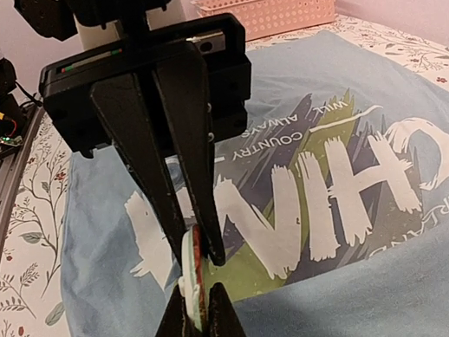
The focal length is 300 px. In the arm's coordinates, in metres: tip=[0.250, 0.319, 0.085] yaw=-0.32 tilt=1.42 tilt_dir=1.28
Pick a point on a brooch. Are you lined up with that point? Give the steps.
Brooch: pixel (191, 270)
Spot straight below the gripper: (200, 294)
Gap right in the image ≈ 0.001 m
Gap up in the image ≈ -0.001 m
Image right, in the arm's axes = (cos(yaw), sin(yaw)) = (cos(-0.32), sin(-0.32)) = (0.949, -0.315)
Image up, in the arm's axes = (-sin(yaw), cos(yaw)) = (0.315, 0.949)
Move = gap right × image right + gap up × image up = 0.001 × (0.949, -0.315) + (-0.001) × (0.315, 0.949) = (0.001, -0.001) m
Goal = tip + move = (0.250, 0.319) + (0.001, -0.001) = (0.251, 0.318) m
Length of the move = √(0.001² + (-0.001)²) = 0.001 m
Lined up (within 0.02 m)? 0.001 < 0.02, so yes
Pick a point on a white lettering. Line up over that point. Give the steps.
White lettering: pixel (308, 197)
Spot straight below the gripper: (200, 294)
Gap right in the image ≈ 0.070 m
Gap up in the image ≈ 0.107 m
Image right, in the arm's axes = (cos(yaw), sin(yaw)) = (cos(-0.32), sin(-0.32)) = (0.949, -0.315)
Image up, in the arm's axes = (-sin(yaw), cos(yaw)) = (0.315, 0.949)
Move = gap right × image right + gap up × image up = 0.070 × (0.949, -0.315) + 0.107 × (0.315, 0.949) = (0.100, 0.079) m
Goal = tip + move = (0.250, 0.319) + (0.100, 0.079) = (0.350, 0.398) m
Length of the move = √(0.100² + 0.079²) = 0.127 m
Already lined up (within 0.02 m)? 0.127 ≥ 0.02, so no
